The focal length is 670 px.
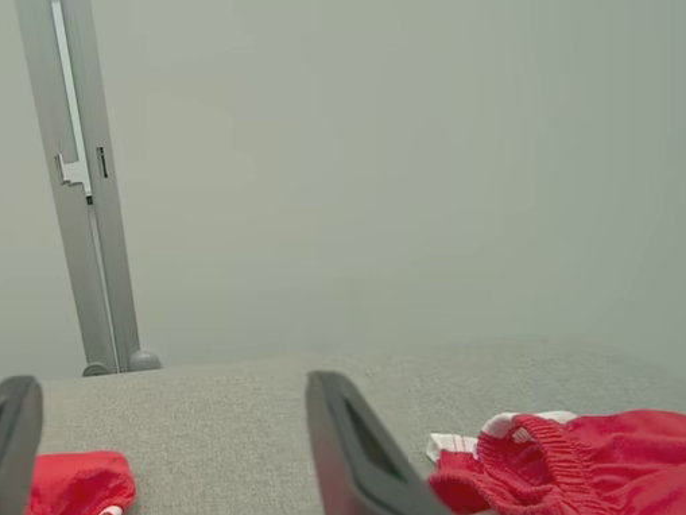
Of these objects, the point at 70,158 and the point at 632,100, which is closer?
the point at 70,158

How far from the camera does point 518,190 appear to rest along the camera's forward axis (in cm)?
86.4

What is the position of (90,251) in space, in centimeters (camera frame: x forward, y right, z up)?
(76.8, -29.7, 1.2)

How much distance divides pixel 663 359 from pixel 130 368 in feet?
2.233

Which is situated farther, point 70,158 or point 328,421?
point 70,158

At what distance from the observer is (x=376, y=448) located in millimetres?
93

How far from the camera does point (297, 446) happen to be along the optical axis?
39.2 cm

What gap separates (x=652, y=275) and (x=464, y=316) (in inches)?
8.80

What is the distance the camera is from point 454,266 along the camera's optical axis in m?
0.877

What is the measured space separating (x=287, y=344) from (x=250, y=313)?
6.6 centimetres

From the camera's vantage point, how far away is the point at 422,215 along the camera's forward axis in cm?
84.9

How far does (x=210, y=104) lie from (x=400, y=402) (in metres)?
0.446

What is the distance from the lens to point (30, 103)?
69.9 centimetres

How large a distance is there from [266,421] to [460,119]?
0.507 m

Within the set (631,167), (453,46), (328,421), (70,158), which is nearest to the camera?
(328,421)

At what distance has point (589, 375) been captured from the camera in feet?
1.675

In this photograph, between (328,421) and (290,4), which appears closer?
(328,421)

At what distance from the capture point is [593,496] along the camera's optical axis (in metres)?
0.320

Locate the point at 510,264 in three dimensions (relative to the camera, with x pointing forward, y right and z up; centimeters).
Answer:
(89.0, 19.2, -1.3)

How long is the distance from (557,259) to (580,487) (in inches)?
23.84

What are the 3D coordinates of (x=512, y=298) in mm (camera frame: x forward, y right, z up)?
(905, 200, -54)

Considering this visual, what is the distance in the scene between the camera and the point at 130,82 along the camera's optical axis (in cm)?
73.2

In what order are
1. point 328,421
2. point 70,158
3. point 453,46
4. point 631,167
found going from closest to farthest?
point 328,421 → point 70,158 → point 453,46 → point 631,167
